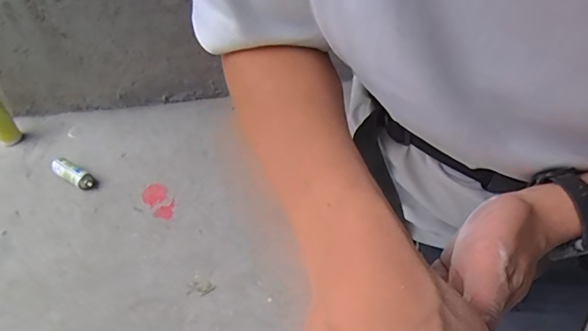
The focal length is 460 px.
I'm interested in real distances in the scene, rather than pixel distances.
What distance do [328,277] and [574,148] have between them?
0.602 ft

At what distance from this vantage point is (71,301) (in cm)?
133.9

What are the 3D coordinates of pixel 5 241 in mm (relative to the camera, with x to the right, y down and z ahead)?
(-932, 245, 1487)

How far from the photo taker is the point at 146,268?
142.0 centimetres

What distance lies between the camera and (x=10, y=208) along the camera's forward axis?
5.098 ft

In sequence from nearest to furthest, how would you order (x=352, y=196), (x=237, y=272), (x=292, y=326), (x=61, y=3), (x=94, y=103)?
(x=352, y=196) → (x=292, y=326) → (x=237, y=272) → (x=61, y=3) → (x=94, y=103)

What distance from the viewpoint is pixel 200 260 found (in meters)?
1.432

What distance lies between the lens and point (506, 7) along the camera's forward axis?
9.22 inches

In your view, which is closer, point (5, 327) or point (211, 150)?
point (5, 327)

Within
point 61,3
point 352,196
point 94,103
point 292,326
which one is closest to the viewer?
point 352,196

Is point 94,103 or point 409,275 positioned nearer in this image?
point 409,275

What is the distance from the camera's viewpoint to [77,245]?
1478 mm

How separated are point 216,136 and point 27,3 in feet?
2.693

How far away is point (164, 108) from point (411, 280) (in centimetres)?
194.2

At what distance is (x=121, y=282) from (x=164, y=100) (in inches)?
36.93

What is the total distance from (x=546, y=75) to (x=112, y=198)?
1571mm

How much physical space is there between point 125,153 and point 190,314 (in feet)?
2.478

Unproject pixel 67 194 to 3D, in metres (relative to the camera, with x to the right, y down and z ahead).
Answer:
(-0.788, 0.099, 1.601)

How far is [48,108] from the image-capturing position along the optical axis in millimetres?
1880

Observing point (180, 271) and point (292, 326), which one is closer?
point (292, 326)

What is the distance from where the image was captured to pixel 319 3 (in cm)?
27.0

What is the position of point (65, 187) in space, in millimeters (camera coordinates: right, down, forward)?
(-804, 78, 1622)

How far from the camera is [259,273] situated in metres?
1.357
